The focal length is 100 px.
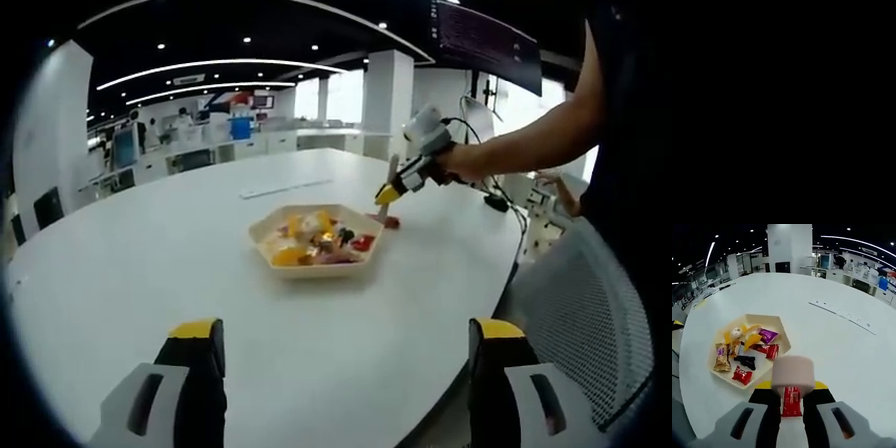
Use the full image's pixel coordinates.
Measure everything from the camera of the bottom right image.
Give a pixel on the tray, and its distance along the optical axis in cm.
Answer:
(778, 329), 24.7 cm

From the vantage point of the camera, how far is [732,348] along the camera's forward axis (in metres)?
0.20

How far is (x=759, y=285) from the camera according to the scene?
0.69 meters

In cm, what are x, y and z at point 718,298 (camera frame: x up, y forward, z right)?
(30.6, 63.3, -53.5)

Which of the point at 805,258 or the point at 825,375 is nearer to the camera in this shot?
the point at 825,375

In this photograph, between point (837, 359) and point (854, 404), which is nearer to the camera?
point (854, 404)

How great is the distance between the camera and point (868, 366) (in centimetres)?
15.9

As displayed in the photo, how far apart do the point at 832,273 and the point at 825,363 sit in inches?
89.84

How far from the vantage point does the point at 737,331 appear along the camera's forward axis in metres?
0.24

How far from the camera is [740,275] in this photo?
506.6 centimetres

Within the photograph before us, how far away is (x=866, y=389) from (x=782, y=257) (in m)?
3.25

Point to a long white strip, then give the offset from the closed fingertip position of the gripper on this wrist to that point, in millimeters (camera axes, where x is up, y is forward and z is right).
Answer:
[843, 315], offset (133, 185, 192)

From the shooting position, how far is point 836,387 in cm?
14.7

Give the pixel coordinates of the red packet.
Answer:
(792,403)

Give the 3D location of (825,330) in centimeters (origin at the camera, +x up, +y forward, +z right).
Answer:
(1.7, 26.3, 11.8)

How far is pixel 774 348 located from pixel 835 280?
7.520 ft

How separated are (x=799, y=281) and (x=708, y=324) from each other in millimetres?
667

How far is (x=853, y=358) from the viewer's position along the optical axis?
185 millimetres

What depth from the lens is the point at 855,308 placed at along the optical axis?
1.152ft

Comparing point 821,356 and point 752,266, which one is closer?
point 821,356
